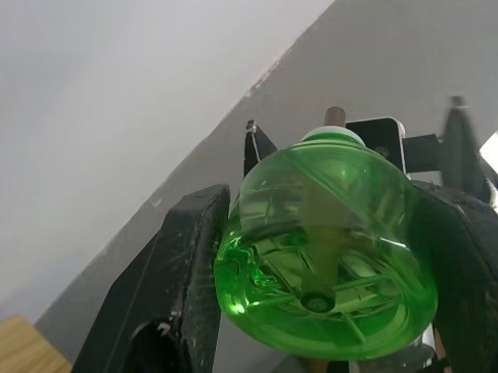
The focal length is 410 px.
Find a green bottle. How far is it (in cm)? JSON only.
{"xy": [320, 277], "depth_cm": 8.3}
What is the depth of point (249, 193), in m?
0.095
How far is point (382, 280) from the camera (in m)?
0.081
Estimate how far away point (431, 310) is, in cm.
8.3
